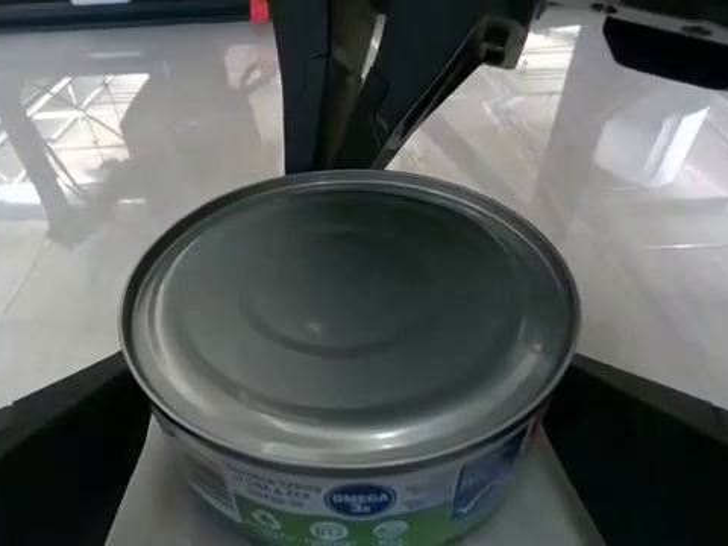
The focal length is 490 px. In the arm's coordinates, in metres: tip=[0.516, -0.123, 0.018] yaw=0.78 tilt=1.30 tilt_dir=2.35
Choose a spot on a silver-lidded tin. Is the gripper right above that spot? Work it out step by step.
Silver-lidded tin: at (351, 342)
Spot straight below the gripper: (347, 364)
Error right in the picture ≈ -0.001 m
Error up in the picture ≈ -0.014 m (measured in the arm's xy plane; from this camera angle, the point appears above the landing spot)
Picture right, in the arm's axes = (cos(yaw), sin(yaw)) = (cos(0.78), sin(0.78)) = (0.711, 0.703)
Picture up, in the arm's axes = (-sin(yaw), cos(yaw)) = (-0.703, 0.711)
Move = error right · picture right + error up · picture up = -0.001 · (0.711, 0.703) + (-0.014) · (-0.703, 0.711) = (0.009, -0.011) m
Target = tip + move = (0.516, -0.123) + (0.009, -0.011) = (0.525, -0.134) m
Length of the move = √(0.009² + (-0.011)²) = 0.014 m
Lined up (within 0.02 m)? 0.014 < 0.02, so yes
